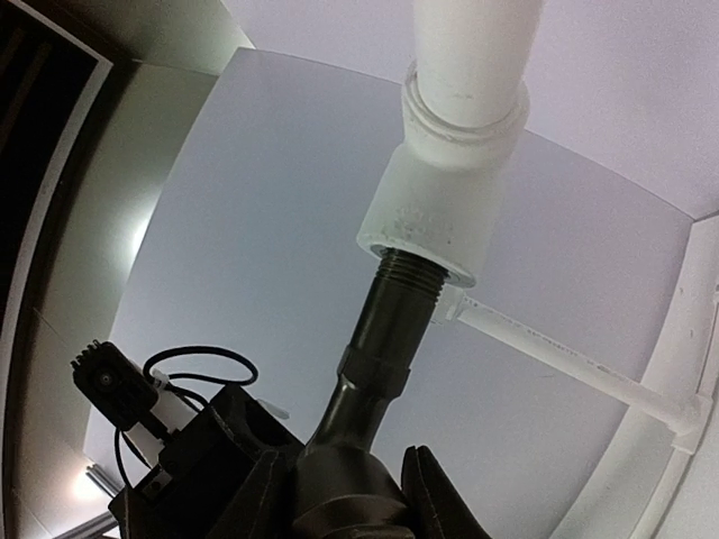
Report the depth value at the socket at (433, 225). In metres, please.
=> 0.096 meters
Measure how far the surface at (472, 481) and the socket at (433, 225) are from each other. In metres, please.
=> 0.606 meters
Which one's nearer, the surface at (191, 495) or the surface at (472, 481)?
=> the surface at (191, 495)
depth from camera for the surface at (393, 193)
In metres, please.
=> 0.103 meters
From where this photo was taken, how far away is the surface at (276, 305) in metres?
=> 0.653 meters
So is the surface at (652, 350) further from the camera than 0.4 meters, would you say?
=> yes
